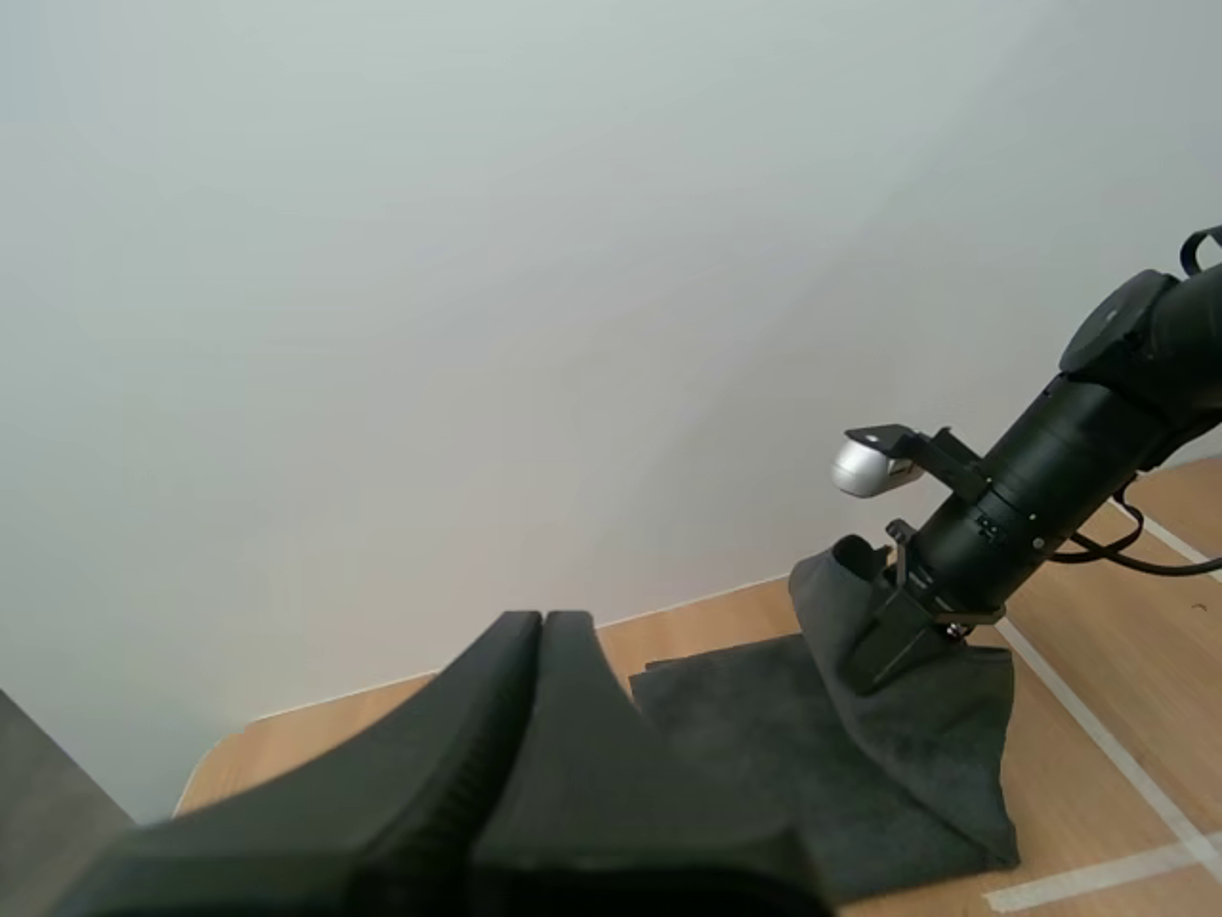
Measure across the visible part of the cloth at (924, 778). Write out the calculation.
Physical size ≈ 21.1 cm
Endpoints: (778, 638), (1013, 864)
Size in the image = √((1013 − 778)² + (864 − 638)²) = 326 px
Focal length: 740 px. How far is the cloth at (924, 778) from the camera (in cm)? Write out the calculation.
Depth = focal length × physical size / size in the image = 740 × 21.1 / 326 = 47.9 cm
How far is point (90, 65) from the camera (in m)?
0.400
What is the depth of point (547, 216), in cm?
47.6
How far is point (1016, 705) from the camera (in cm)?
49.5
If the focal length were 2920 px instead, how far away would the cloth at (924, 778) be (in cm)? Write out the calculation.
Depth = focal length × physical size / size in the image = 2920 × 21.1 / 326 = 189.0 cm
